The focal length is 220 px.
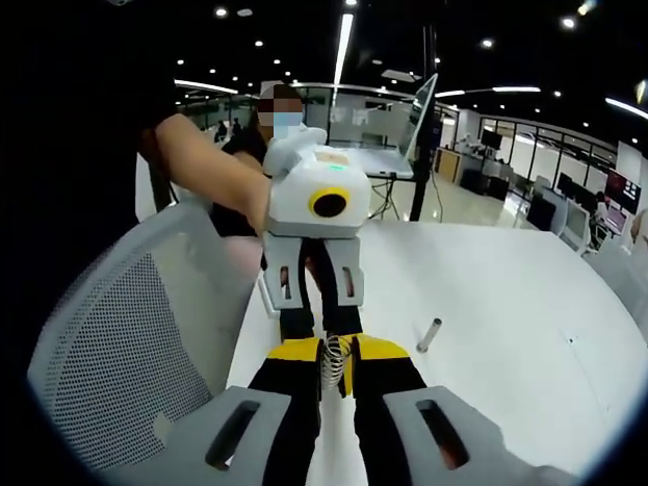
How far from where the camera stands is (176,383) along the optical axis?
0.155m

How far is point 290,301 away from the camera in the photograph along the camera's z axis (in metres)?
0.153

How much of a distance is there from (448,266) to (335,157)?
14.93 inches

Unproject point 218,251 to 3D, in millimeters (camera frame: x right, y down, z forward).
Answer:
(-155, 12, 300)

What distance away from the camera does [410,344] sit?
25.4 centimetres

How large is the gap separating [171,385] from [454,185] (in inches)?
207.54

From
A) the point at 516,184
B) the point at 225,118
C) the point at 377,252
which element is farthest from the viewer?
the point at 225,118

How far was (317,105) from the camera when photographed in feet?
15.966

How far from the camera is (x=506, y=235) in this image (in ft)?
1.816

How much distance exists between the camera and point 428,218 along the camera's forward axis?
2572 millimetres

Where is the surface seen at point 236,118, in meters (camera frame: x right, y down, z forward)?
(-2.215, -3.127, 4.609)

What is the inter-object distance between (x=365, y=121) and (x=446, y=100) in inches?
100.32

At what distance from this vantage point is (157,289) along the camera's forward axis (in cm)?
18.0

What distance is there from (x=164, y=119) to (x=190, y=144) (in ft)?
0.278

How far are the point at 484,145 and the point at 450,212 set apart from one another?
220.3 cm

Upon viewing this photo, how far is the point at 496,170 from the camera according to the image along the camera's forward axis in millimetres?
3644

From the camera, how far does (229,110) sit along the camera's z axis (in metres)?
4.492

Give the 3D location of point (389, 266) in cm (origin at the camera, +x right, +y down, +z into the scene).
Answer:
(12.5, 4.6, 40.8)

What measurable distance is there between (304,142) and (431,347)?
28.4 centimetres

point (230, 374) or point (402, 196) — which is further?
point (402, 196)

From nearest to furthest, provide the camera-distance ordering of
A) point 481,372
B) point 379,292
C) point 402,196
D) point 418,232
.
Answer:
point 481,372 → point 379,292 → point 418,232 → point 402,196

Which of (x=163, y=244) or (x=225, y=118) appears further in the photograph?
(x=225, y=118)

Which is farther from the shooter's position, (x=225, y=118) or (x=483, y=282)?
(x=225, y=118)
